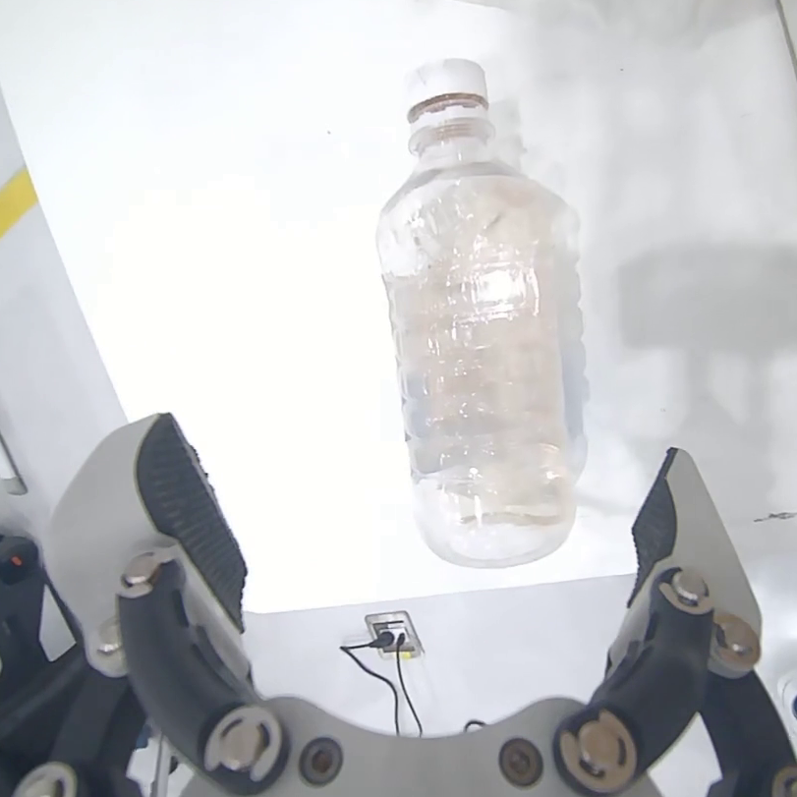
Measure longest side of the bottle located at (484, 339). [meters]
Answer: close to 0.18 m
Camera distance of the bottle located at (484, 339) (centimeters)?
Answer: Approximately 16 cm.
